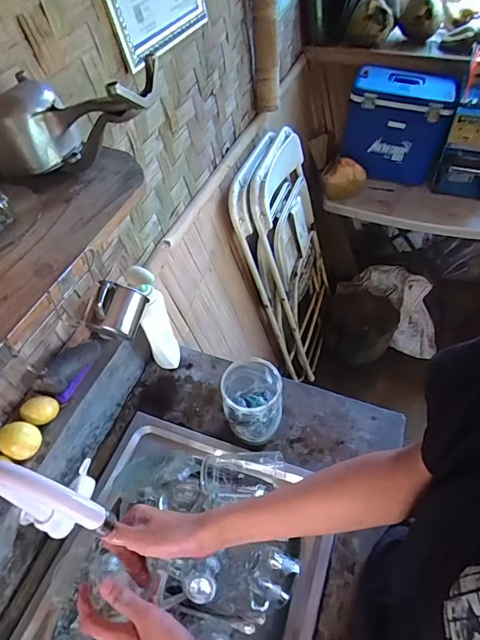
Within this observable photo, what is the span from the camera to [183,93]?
97.6cm

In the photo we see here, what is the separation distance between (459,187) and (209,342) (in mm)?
1212

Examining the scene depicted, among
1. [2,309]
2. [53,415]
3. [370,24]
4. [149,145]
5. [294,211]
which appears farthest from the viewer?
[370,24]

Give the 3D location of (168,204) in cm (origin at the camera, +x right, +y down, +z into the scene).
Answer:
(-17.1, -27.5, 99.0)

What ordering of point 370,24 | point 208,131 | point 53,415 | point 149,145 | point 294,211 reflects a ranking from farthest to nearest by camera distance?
point 370,24, point 294,211, point 208,131, point 149,145, point 53,415

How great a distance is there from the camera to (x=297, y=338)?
1.629 meters

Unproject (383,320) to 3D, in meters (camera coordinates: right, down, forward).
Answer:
(0.601, 0.001, 1.737)

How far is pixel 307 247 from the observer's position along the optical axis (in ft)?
5.009

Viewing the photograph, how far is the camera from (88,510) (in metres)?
0.392

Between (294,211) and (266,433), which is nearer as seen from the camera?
(266,433)

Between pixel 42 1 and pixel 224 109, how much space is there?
2.078 ft

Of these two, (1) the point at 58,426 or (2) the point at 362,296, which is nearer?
(1) the point at 58,426

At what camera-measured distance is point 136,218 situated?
87.5cm

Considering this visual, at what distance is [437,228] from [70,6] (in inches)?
51.91

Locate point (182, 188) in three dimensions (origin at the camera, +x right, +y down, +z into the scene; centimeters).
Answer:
(-14.2, -32.7, 103.3)

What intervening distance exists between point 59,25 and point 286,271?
95.7 cm

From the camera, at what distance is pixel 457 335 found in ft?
6.340

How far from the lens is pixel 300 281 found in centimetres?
155.1

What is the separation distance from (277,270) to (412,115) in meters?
0.767

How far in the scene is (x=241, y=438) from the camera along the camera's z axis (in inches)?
29.57

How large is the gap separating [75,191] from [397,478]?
0.531 meters

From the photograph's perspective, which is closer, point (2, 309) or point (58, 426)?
point (2, 309)

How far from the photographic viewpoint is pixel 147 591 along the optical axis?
1.532ft
